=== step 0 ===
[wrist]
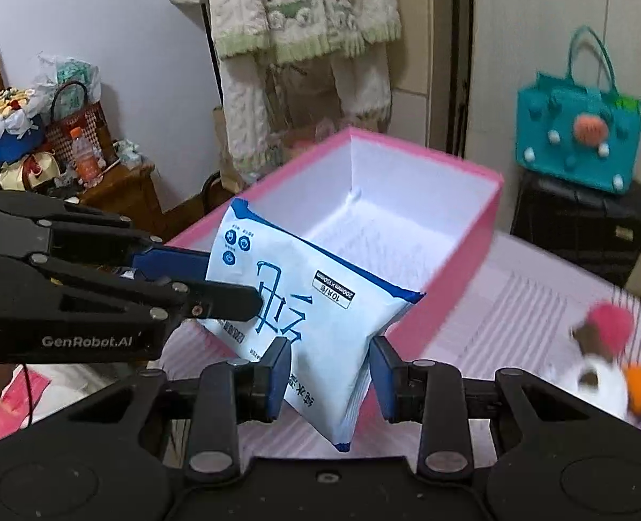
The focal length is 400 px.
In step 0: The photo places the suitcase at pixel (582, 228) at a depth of 0.772 m.
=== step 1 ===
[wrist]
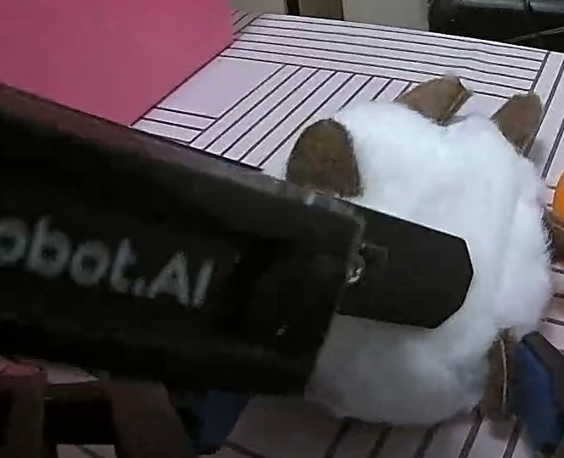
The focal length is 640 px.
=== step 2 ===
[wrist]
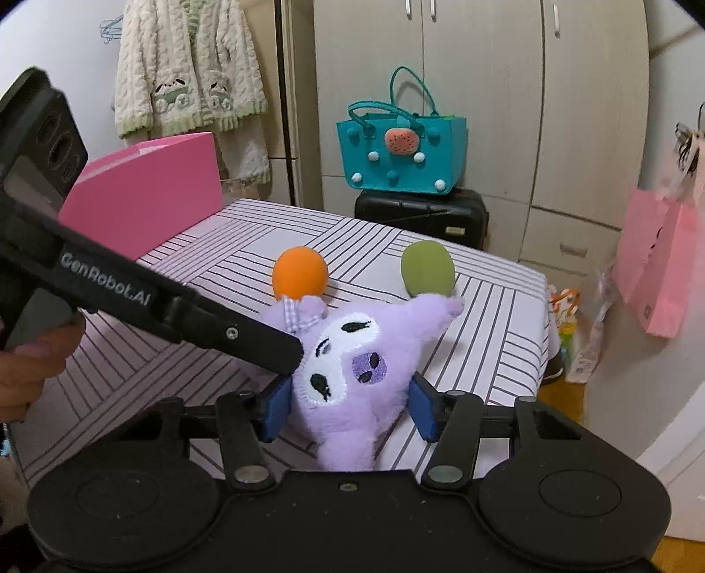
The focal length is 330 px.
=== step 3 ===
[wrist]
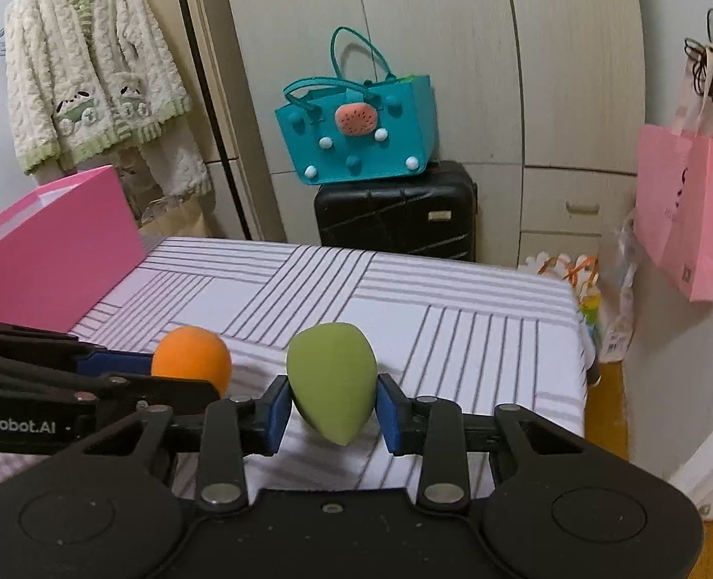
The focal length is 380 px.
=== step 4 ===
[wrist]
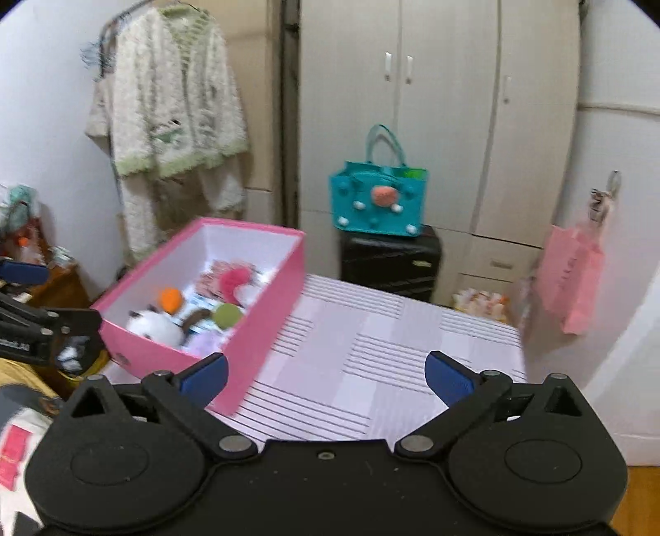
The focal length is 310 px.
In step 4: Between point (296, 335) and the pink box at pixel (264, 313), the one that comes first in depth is the pink box at pixel (264, 313).
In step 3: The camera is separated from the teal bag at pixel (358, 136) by 0.717 m.
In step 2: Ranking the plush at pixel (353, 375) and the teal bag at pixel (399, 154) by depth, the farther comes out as the teal bag.
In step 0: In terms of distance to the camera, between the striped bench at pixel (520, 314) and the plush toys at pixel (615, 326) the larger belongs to the striped bench.
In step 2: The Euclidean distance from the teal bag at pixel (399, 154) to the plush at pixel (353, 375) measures 0.738 m.
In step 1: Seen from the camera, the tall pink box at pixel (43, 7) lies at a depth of 0.225 m.
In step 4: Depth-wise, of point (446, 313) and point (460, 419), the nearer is point (460, 419).
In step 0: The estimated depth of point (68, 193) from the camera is 0.915 m.
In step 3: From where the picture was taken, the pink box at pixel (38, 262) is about 0.227 m away.
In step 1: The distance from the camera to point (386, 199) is 0.129 m.
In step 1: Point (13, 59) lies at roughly 0.220 m from the camera.
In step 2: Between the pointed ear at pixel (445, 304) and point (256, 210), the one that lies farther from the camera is point (256, 210).
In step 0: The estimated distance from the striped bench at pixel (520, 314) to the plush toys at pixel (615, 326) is 0.104 m.
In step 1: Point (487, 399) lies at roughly 0.139 m from the camera.
